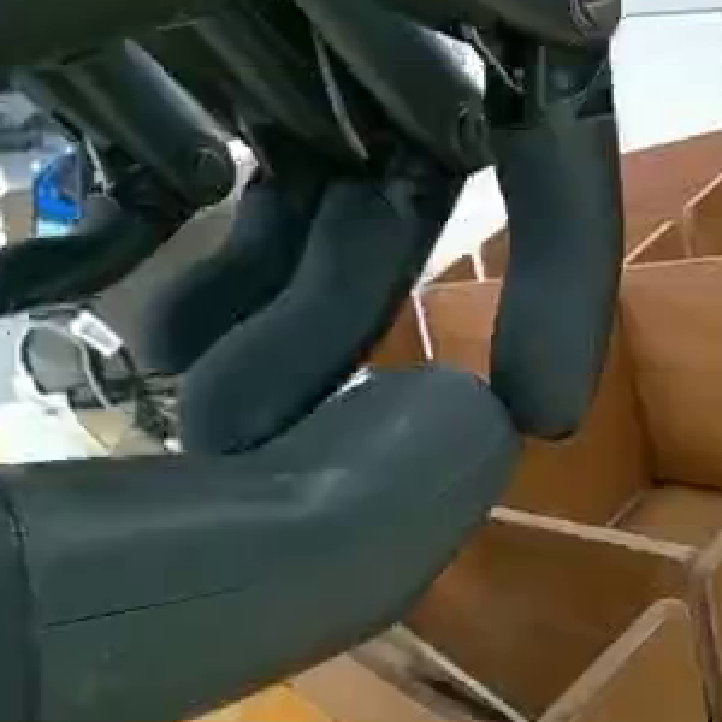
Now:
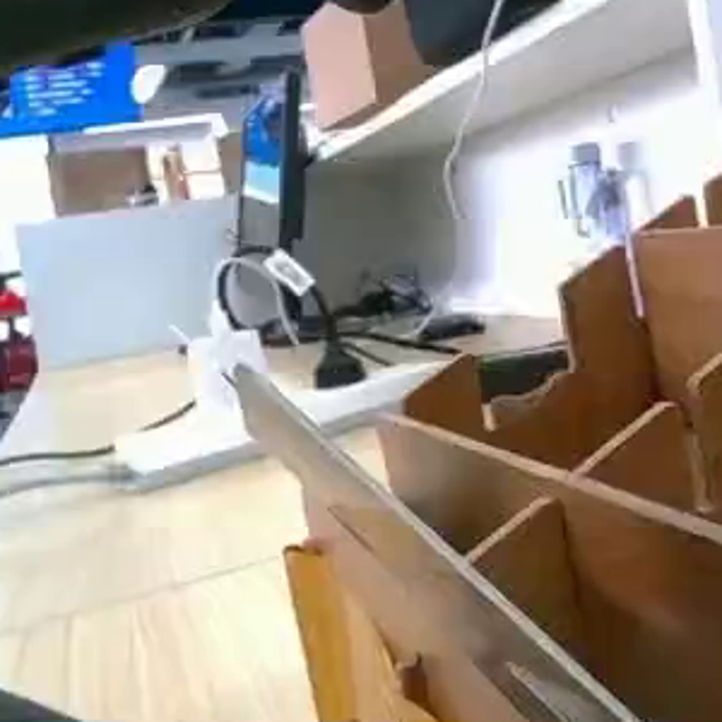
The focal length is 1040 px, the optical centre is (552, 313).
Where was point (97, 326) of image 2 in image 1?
out of view
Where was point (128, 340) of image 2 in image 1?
out of view
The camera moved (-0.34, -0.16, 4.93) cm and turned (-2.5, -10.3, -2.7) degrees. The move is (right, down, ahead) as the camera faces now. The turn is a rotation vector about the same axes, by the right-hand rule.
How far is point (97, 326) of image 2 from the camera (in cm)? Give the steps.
In image 1: out of view, so can't triangulate
Estimated depth ≈ 153.9 cm
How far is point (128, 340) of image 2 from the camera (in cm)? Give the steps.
In image 1: out of view, so can't triangulate
Estimated depth ≈ 154.9 cm
